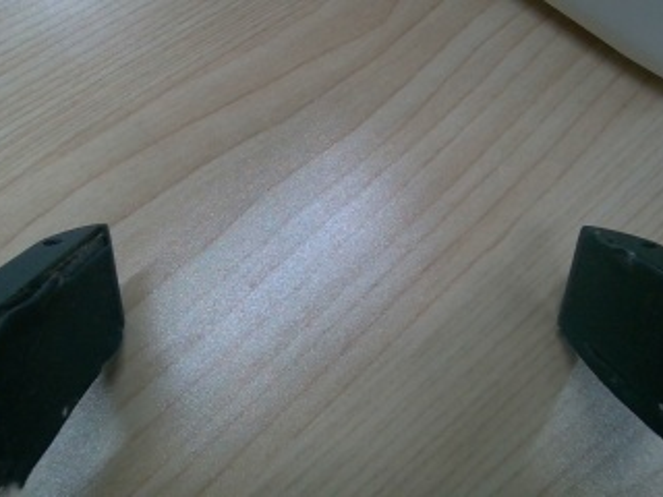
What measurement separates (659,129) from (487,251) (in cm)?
6.2

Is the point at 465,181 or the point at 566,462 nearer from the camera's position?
the point at 566,462

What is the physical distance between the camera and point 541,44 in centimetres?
13.2

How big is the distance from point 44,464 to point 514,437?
0.092 m

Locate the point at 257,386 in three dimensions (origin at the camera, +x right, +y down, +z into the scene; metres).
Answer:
(-0.015, 0.028, 0.091)

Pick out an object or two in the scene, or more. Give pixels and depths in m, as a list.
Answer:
- box (661, 42): 0.116 m

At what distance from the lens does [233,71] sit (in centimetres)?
12.3

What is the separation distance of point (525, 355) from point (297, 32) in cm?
10.5

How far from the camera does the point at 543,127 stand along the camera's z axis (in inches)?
4.73

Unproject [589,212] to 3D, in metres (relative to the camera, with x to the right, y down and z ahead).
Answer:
(0.062, -0.009, 0.111)

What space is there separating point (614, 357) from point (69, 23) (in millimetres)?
158

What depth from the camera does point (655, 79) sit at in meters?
0.128

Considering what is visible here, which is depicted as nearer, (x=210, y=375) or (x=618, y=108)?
(x=210, y=375)

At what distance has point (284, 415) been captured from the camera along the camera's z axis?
90 millimetres

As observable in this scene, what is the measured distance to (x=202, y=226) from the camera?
0.343ft

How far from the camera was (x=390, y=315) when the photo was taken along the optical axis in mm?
99

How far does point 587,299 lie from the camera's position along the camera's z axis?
0.082 metres

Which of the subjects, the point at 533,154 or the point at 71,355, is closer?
the point at 71,355
